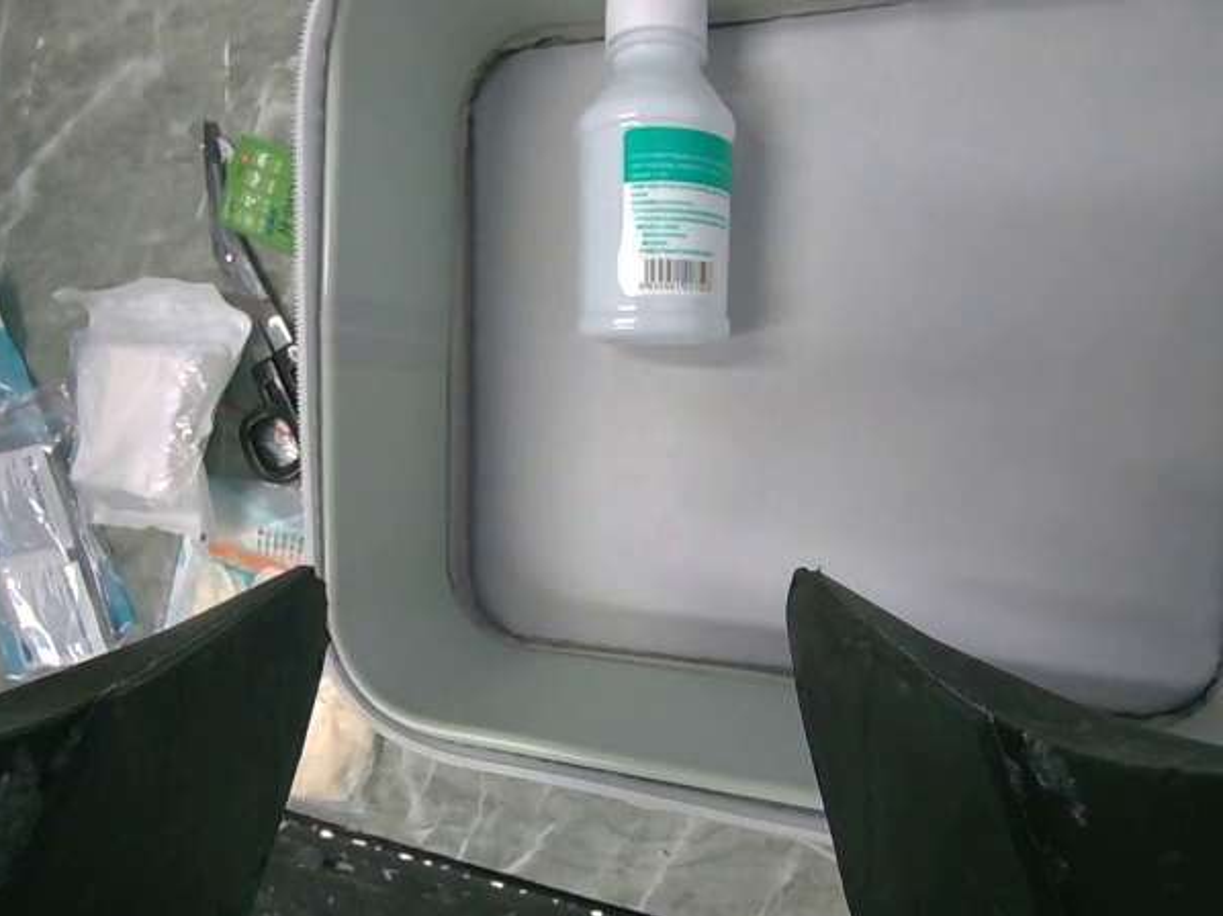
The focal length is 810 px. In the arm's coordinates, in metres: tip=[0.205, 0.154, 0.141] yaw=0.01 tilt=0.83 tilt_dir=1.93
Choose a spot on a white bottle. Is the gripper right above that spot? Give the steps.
White bottle: pixel (657, 133)
Spot straight below the gripper: (707, 504)
Gap right in the picture ≈ -0.004 m
Gap up in the picture ≈ 0.105 m
Picture right, in the arm's axes = (cos(yaw), sin(yaw)) = (cos(0.01), sin(0.01)) = (1.000, 0.010)
Picture up, in the arm's axes = (-sin(yaw), cos(yaw)) = (-0.010, 1.000)
Move = gap right · picture right + gap up · picture up = -0.004 · (1.000, 0.010) + 0.105 · (-0.010, 1.000) = (-0.005, 0.105) m
New position = tip + move = (0.205, 0.154) + (-0.005, 0.105) = (0.200, 0.259) m
Length of the move = √((-0.005)² + 0.105²) = 0.105 m
Lined up (within 0.02 m)? 0.105 ≥ 0.02, so no
